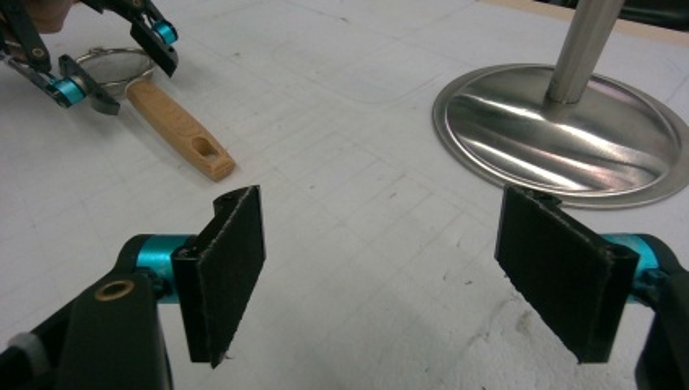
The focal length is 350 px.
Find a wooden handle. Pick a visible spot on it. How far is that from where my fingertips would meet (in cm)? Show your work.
Where the fingertips would meet: at (371, 221), depth: about 11.2 cm
Wooden handle: at (173, 122), depth: about 21.8 cm
Forward = object depth - fingertip depth = 21.8 - 11.2 = 10.6 cm
Right of the fingertips: about -11.5 cm
Down from the fingertips: about -5.4 cm
Distance = sqrt(forward^2 + right^2 + down^2) = sqrt(10.6^2 + (-11.5)^2 + (-5.4)^2) = 16.5 cm
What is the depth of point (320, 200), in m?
0.188
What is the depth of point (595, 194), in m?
0.171
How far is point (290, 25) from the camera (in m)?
0.362
